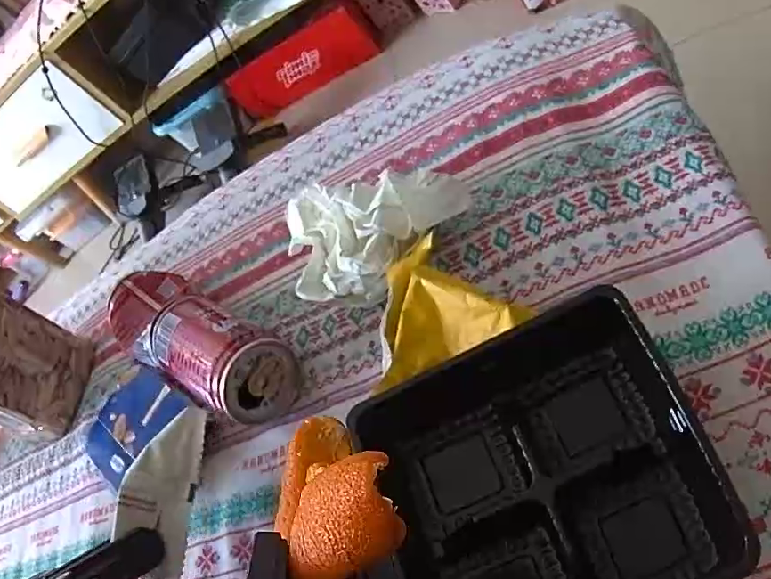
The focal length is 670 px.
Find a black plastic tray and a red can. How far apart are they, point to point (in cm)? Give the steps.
Black plastic tray: pixel (561, 489), depth ≈ 22.1 cm
Red can: pixel (229, 364), depth ≈ 33.3 cm
Gap in the image plane ≈ 13.8 cm
Depth gap = 33.3 - 22.1 = 11.2 cm
Total distance = √(gap in the image plane² + depth gap²) = √(13.8² + 11.2²) = 17.8 cm
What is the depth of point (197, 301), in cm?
39.2
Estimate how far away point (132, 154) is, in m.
1.250
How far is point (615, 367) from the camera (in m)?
0.229
